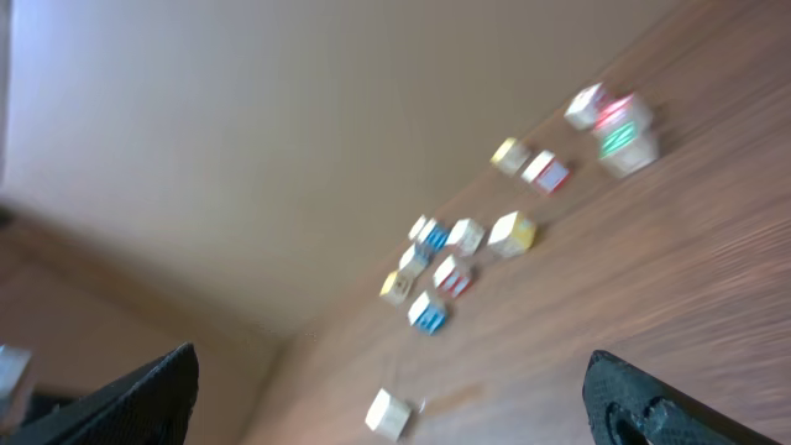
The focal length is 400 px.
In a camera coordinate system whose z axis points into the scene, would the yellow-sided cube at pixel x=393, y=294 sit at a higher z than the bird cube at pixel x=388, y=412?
yes
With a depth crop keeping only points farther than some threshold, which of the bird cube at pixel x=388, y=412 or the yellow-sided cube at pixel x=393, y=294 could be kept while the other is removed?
the yellow-sided cube
